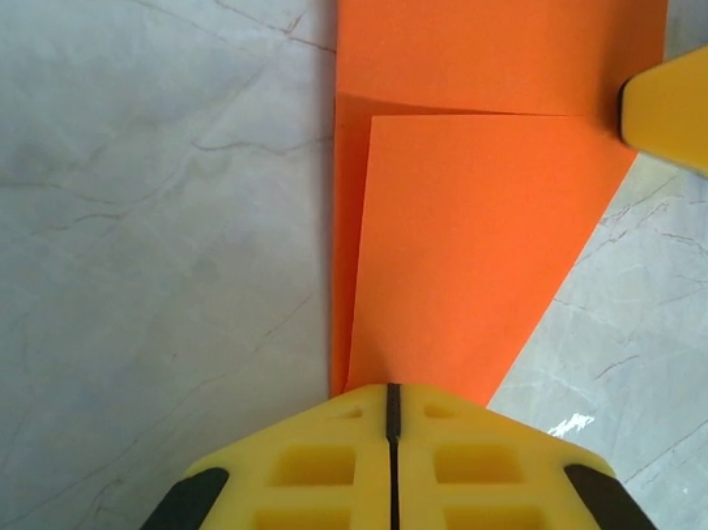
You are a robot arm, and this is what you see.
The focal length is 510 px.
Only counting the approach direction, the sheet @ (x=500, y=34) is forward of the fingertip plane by 0.035 m.
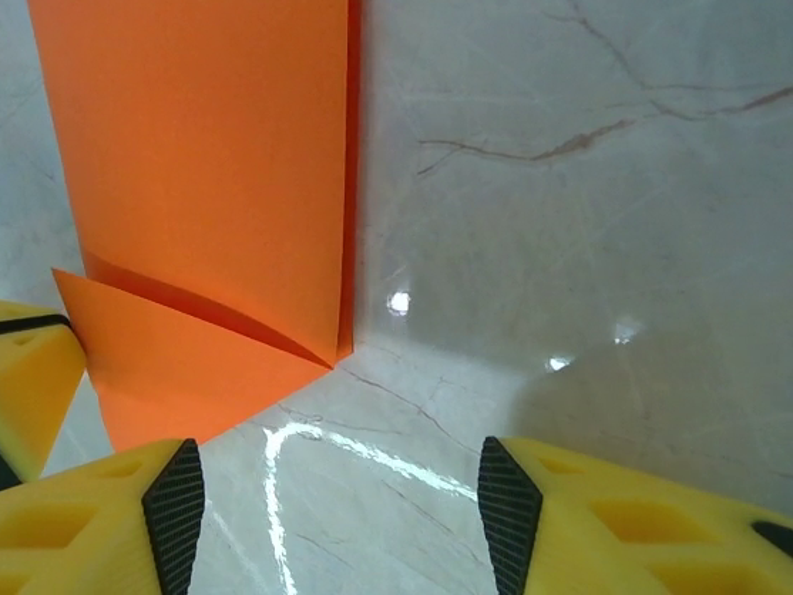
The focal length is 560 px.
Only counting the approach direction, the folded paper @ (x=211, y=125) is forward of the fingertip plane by 0.046 m.
